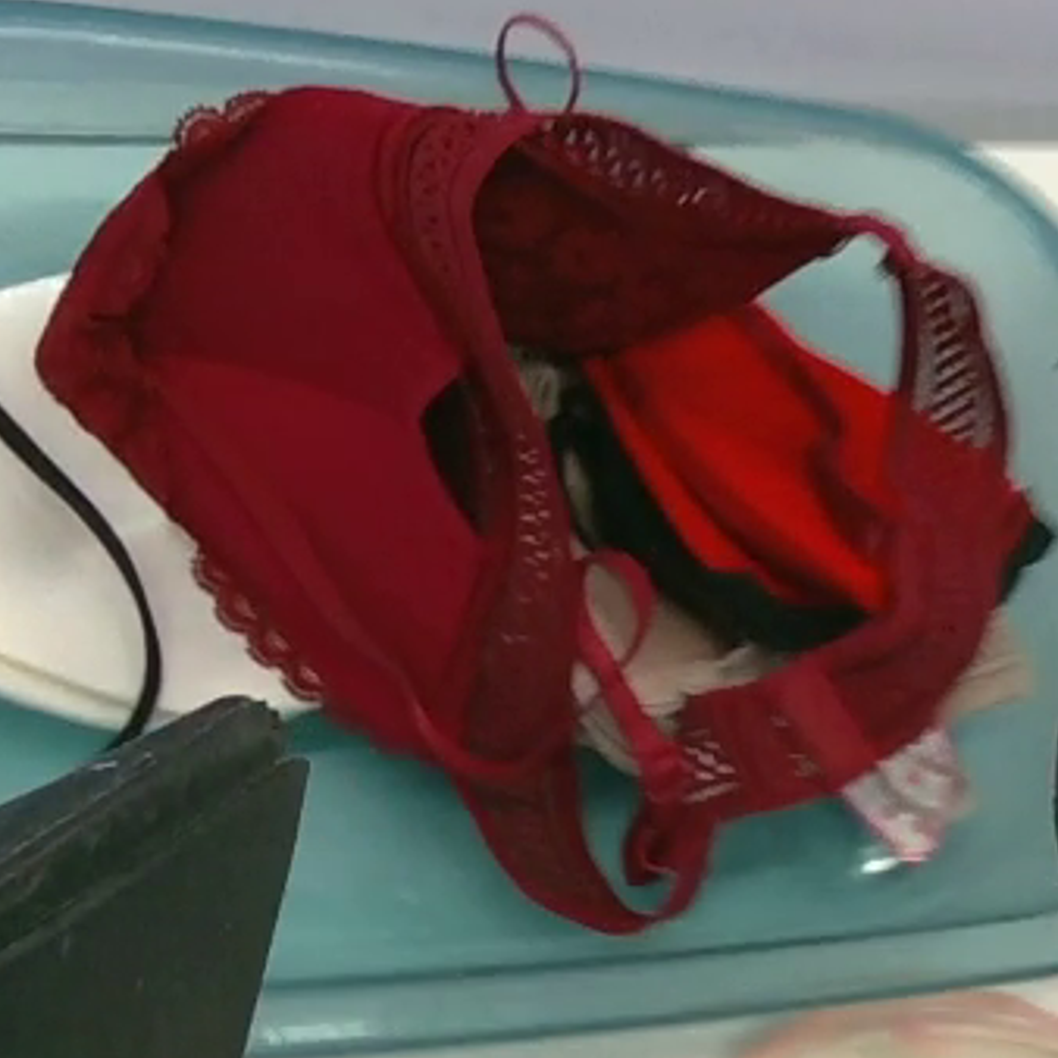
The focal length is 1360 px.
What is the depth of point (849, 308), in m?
0.44
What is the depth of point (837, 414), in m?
0.36
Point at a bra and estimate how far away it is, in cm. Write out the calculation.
Location: (355, 239)
Edge pixels: (204, 111), (913, 737)
Size in the image = sqrt((913 - 204)^2 + (737 - 111)^2) = 946 px
Real size: about 19.8 cm
Distance = focal length * real size / size in the image = 1360 * 19.8 / 946 = 28.5 cm
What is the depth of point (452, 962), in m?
0.34
